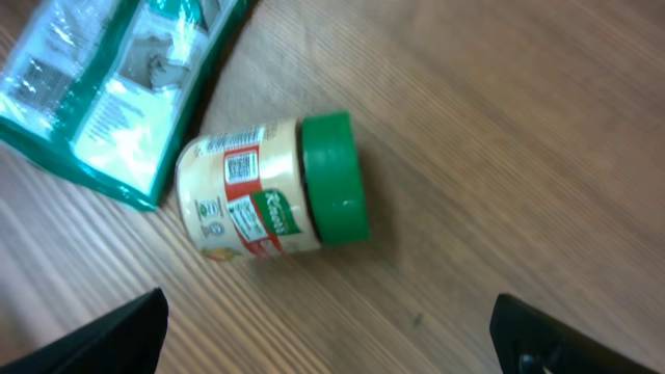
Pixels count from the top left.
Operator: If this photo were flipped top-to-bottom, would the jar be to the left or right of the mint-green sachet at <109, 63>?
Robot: Right
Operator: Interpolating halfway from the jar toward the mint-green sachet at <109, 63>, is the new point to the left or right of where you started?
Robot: Left
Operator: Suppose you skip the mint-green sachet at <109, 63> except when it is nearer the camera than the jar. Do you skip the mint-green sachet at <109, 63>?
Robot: Yes
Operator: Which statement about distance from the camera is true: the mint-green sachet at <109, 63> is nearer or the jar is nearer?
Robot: The jar is nearer
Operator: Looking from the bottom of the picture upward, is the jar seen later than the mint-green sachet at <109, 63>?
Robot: No
